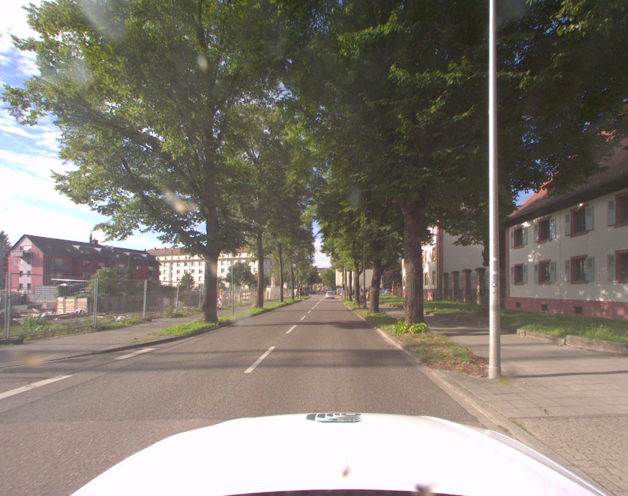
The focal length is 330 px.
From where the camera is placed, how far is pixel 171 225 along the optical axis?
15.3 meters

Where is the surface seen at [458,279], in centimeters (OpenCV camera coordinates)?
(1736, 376, 3929)

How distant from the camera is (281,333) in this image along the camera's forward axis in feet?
40.6

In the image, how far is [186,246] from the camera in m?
14.8

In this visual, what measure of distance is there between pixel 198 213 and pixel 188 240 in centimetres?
243

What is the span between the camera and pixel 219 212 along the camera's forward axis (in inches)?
721

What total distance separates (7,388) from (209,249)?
1007 cm

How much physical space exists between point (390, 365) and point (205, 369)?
3.77 metres

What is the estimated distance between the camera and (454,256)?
148 feet

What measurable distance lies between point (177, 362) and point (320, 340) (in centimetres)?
449

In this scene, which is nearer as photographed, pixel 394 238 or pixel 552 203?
pixel 394 238

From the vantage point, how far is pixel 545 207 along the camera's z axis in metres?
22.5

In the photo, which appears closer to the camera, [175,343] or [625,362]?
[625,362]

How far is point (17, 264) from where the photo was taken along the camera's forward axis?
77685 millimetres

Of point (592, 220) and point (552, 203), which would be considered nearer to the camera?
point (592, 220)

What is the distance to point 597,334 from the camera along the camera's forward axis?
7547 mm

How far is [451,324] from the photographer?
46.4ft

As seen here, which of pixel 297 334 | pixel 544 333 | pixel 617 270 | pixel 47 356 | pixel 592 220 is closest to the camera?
pixel 47 356

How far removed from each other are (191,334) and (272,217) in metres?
13.8

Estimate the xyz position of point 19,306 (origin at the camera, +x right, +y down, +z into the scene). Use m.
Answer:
(-58.78, 11.77, 68.90)

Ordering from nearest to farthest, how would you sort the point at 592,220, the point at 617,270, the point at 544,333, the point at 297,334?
the point at 544,333, the point at 297,334, the point at 617,270, the point at 592,220

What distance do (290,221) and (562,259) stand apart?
2021 centimetres

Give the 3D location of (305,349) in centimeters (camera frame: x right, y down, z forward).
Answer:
(-22, 268, 873)
